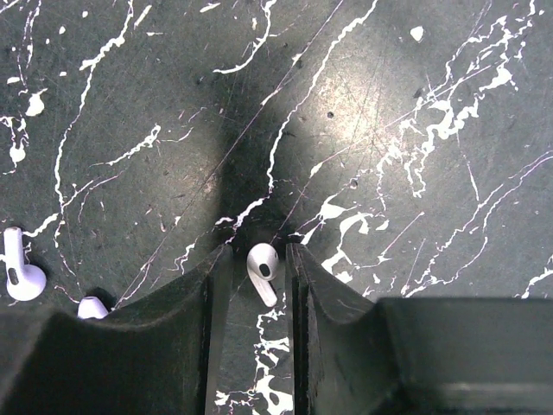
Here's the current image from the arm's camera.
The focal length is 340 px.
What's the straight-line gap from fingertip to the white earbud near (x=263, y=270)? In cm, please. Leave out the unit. 1.0
